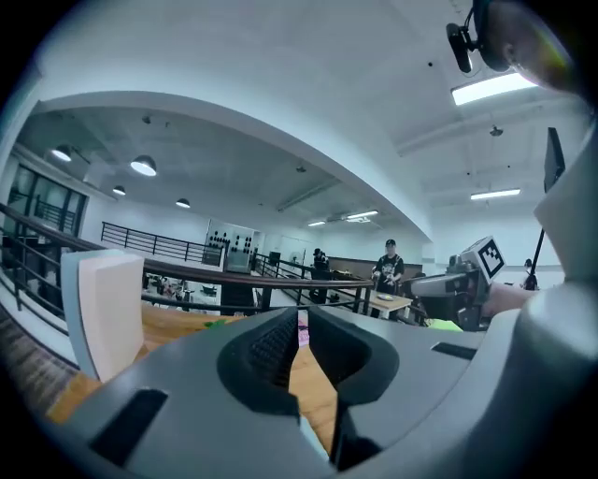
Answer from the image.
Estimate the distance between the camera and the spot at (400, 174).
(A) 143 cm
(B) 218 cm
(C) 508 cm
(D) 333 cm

B

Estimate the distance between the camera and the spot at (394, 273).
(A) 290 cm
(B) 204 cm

B

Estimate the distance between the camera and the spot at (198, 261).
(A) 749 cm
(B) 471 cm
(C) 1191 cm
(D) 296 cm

B

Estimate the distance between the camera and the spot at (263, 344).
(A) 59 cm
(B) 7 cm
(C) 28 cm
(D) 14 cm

B

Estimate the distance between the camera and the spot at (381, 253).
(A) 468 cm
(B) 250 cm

A

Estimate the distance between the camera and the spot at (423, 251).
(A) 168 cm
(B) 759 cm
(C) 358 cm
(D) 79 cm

C

